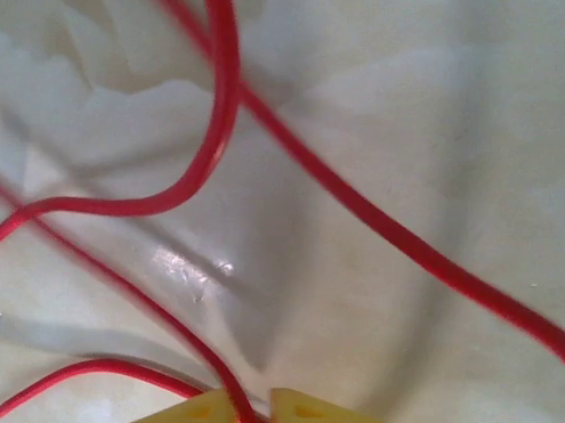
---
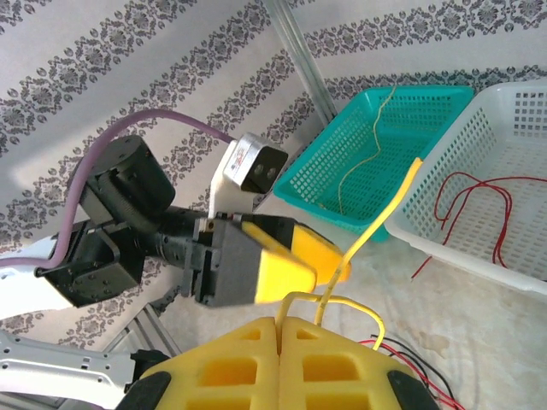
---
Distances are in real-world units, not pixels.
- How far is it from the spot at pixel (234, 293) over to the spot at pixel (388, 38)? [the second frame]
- 69.5 cm.
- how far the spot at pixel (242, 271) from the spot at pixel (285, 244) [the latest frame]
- 8.7 cm.
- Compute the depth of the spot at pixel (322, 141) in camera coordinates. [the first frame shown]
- 7.7 cm.
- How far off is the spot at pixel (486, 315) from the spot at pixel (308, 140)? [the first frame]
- 4.3 cm.
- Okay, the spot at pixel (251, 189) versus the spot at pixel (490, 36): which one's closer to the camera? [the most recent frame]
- The spot at pixel (251, 189).
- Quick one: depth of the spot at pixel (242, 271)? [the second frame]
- 21.2 cm.
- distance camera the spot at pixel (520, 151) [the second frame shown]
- 57.4 cm.
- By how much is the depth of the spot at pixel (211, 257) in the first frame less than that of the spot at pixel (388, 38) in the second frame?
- 61.6 cm.
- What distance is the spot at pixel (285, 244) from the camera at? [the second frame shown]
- 29.4 cm.
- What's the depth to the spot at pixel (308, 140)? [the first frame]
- 7.7 cm.
